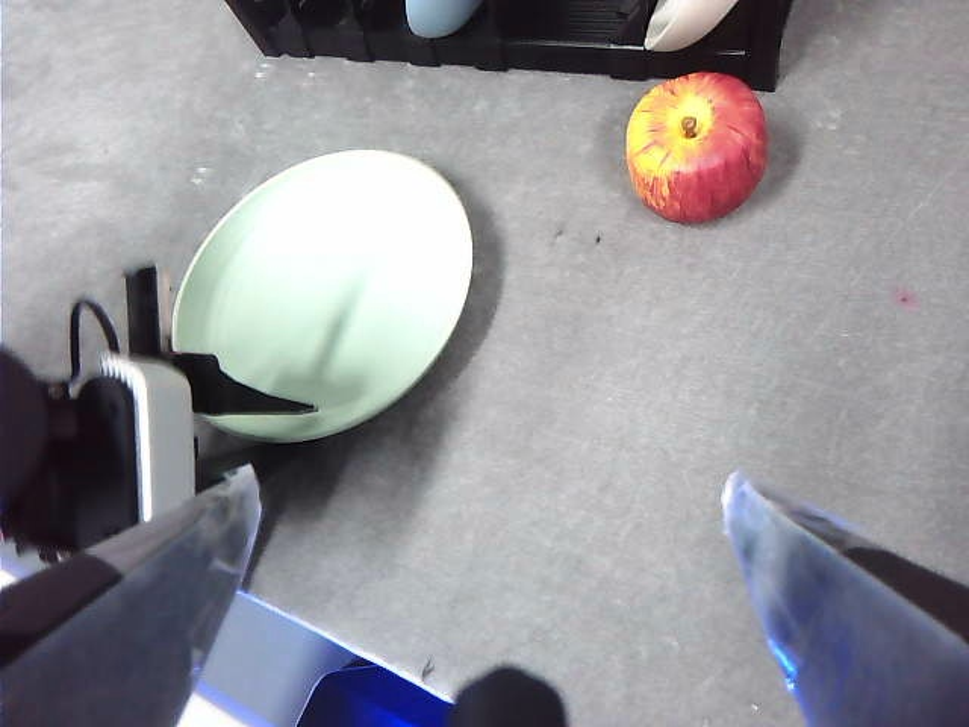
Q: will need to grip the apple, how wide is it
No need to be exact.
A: 7 centimeters
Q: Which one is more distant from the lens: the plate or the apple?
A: the plate
